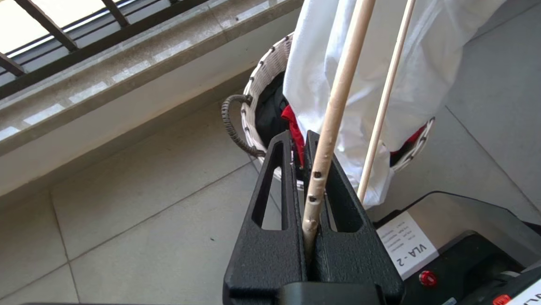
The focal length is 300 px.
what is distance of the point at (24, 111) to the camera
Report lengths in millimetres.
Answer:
Around 746 millimetres.
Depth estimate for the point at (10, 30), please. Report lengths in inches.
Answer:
Around 26.4 inches.
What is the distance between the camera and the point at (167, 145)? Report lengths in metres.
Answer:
Around 0.984 metres.
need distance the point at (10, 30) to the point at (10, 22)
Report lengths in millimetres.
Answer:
Around 20 millimetres.
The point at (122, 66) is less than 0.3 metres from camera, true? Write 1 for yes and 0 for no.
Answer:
0
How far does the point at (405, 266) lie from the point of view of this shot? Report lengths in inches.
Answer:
Around 22.8 inches.
